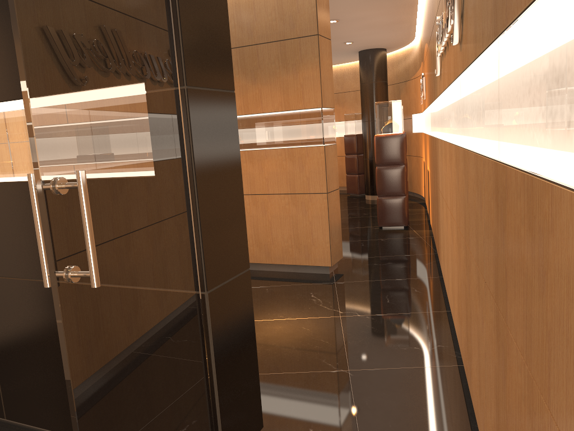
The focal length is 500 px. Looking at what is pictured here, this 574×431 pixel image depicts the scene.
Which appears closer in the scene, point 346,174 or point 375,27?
point 375,27

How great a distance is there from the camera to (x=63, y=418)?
2.71 meters

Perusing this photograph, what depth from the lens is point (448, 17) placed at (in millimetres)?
2954

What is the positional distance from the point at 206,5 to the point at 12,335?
6.78 ft

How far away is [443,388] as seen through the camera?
3031mm

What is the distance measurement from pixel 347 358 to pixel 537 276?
8.19 ft

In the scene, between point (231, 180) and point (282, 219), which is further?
point (282, 219)

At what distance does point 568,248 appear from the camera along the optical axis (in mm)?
949

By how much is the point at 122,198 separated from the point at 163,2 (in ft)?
2.73

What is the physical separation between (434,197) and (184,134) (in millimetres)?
4600

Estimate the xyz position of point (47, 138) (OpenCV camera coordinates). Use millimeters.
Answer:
(-619, -197, 1283)

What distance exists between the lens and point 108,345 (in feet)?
4.96

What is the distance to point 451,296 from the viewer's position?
12.8ft

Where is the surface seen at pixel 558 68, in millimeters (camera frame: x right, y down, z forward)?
(541, -292, 990)

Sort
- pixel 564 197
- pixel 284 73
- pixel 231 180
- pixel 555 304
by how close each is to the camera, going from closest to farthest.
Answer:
1. pixel 564 197
2. pixel 555 304
3. pixel 231 180
4. pixel 284 73

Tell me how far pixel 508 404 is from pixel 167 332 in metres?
1.21

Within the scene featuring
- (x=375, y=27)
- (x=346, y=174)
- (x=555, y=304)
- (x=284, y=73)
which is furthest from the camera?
(x=346, y=174)

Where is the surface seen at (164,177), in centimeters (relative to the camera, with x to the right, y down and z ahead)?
(-47, -15, 189)

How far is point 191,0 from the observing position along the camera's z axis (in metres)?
2.07

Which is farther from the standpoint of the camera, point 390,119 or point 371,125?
point 371,125

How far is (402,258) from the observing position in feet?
20.0

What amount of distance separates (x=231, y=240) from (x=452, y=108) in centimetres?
192

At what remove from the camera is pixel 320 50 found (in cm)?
524
